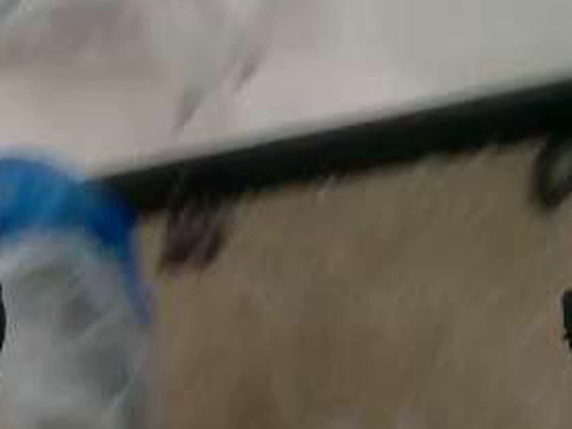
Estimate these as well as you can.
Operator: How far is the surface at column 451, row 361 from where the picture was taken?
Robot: 52.1 cm
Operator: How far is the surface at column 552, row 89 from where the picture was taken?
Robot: 57.6 cm
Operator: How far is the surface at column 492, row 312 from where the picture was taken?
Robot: 53.5 cm
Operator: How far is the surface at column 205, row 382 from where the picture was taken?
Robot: 54.6 cm
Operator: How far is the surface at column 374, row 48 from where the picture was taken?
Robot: 54.4 cm
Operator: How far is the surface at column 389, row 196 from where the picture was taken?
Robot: 60.0 cm
